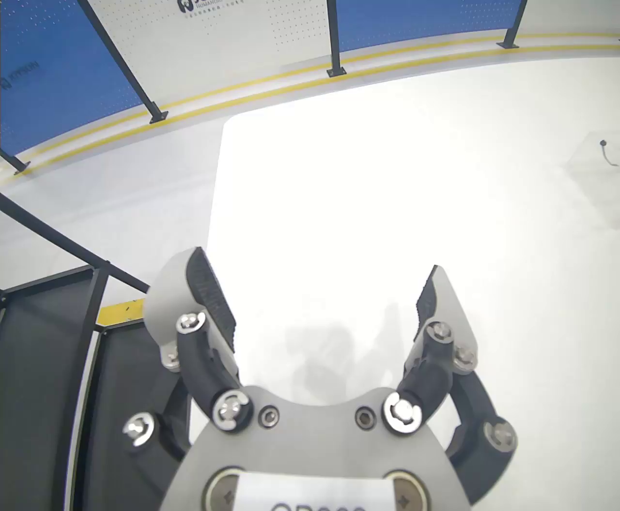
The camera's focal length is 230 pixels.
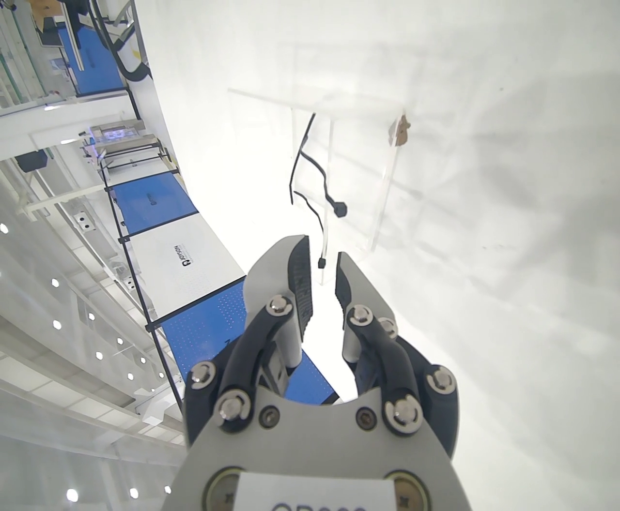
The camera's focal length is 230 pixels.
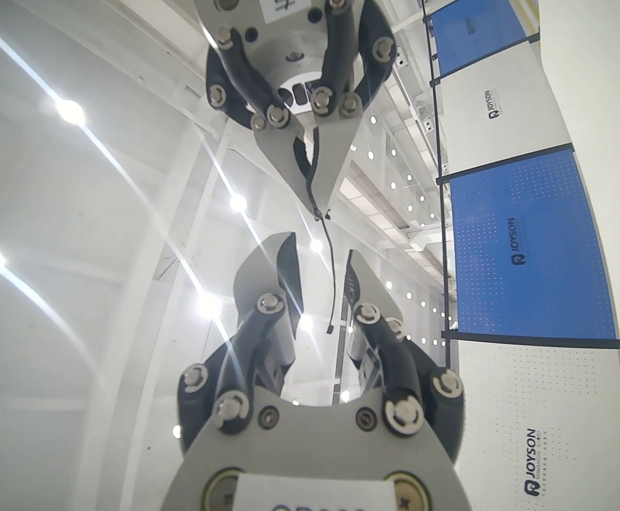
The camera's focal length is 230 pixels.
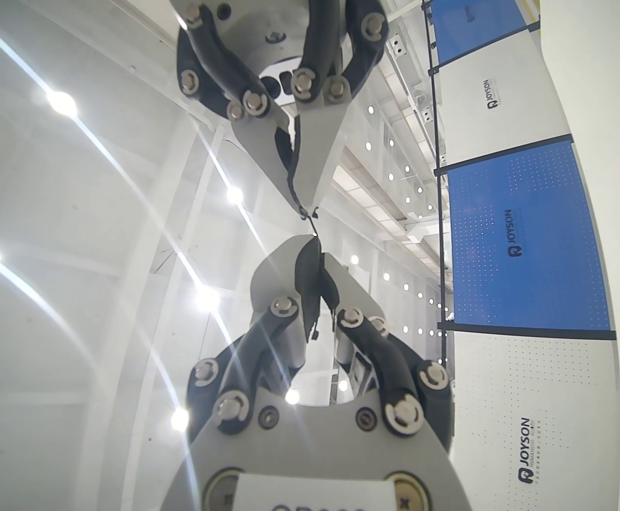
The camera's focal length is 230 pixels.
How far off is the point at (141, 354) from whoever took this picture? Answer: 357.5 cm or so.
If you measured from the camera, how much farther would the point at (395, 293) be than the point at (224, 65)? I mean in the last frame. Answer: The point at (395, 293) is farther by 621.7 cm.
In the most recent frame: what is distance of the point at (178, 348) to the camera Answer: 392.4 cm or so.
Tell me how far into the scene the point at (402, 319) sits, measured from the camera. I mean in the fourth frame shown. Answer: Roughly 621.9 cm from the viewpoint.
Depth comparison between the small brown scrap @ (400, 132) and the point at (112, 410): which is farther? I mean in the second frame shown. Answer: It's the point at (112, 410).
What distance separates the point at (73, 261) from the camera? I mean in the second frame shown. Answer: Approximately 417.3 cm.
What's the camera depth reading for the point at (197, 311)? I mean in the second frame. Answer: 210.3 cm or so.
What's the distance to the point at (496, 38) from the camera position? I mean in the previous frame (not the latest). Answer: The camera is 208.5 cm from the point at (496, 38).
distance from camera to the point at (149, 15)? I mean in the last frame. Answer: It's about 299.1 cm away.
